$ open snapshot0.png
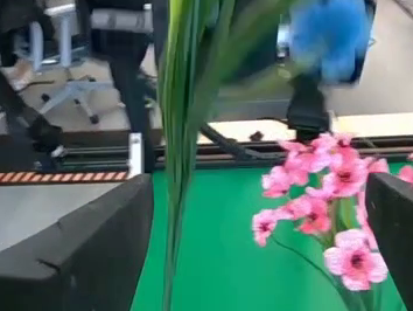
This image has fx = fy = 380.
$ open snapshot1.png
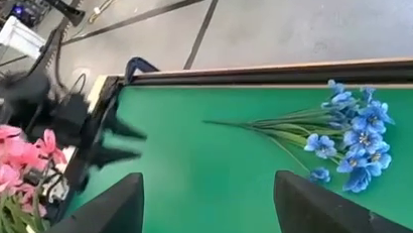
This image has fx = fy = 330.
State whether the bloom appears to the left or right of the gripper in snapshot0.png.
Right

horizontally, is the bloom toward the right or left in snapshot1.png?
Right

